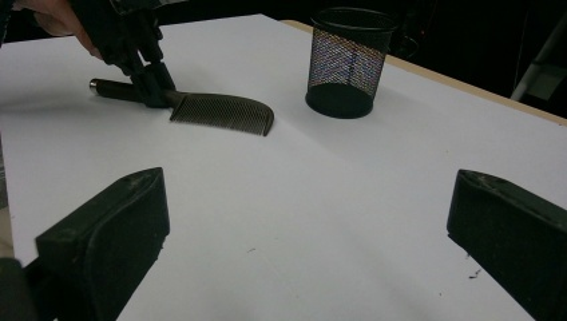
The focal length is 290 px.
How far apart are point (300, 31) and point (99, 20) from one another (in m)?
0.41

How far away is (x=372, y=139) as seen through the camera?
0.30 metres

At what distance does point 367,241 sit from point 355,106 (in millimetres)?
170

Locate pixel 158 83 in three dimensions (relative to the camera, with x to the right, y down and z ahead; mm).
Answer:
(-139, -85, 323)

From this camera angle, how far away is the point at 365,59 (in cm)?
29.1

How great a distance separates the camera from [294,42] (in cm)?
54.0

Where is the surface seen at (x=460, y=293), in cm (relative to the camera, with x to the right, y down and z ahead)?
(10.7, 8.1, 17.4)

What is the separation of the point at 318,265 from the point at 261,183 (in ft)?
0.28

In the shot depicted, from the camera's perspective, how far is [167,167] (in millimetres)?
252

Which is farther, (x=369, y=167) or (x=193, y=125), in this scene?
(x=193, y=125)

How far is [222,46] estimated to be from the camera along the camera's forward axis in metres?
0.50

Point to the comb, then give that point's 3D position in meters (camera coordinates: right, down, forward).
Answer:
[223,111], at (-0.065, -0.053, 0.321)

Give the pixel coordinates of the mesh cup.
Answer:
(344, 60)

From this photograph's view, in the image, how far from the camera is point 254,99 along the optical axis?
1.169ft

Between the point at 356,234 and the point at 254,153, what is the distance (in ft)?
0.39

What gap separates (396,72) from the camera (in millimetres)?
446

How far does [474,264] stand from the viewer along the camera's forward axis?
19.0 cm

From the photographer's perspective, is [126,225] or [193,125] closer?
[126,225]

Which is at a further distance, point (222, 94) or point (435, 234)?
point (222, 94)
